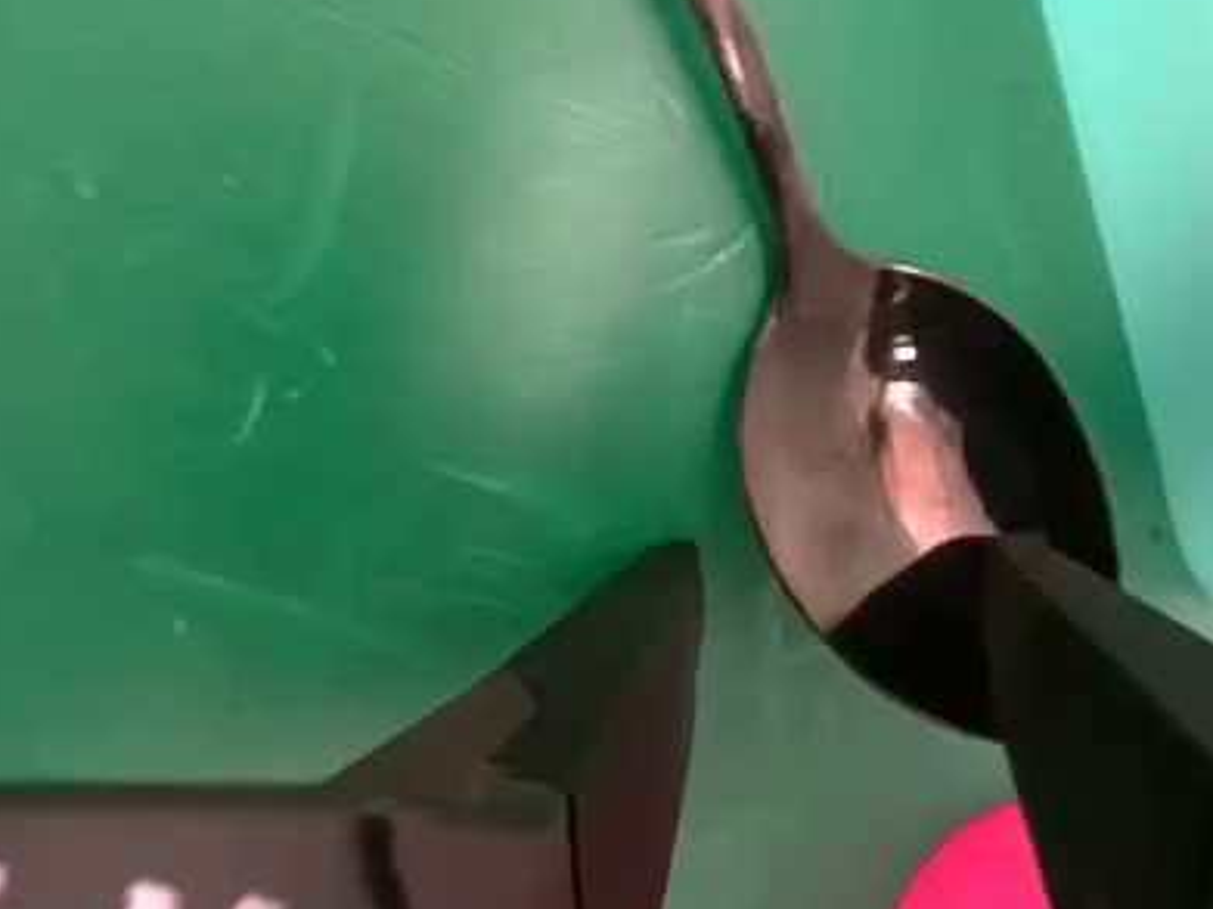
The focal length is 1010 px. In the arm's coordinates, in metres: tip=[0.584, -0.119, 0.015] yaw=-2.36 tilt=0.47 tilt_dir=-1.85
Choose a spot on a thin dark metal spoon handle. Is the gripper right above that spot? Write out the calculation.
Thin dark metal spoon handle: at (752, 79)
Where the gripper would land: (829, 584)
Offset right in the image: about -0.010 m
Offset up in the image: about 0.052 m
Image right, in the arm's axes = (cos(yaw), sin(yaw)) = (cos(-2.36), sin(-2.36)) = (-0.710, -0.704)
Image up, in the arm's axes = (-sin(yaw), cos(yaw)) = (0.704, -0.710)
Move = offset right * image right + offset up * image up = -0.010 * (-0.710, -0.704) + 0.052 * (0.704, -0.710) = (0.044, -0.030) m
Target = tip + move = (0.584, -0.119) + (0.044, -0.030) = (0.628, -0.149) m
Distance to move = sqrt(0.044^2 + (-0.030)^2) = 0.053 m
Lined up (within 0.02 m)? 0.053 >= 0.02, so no
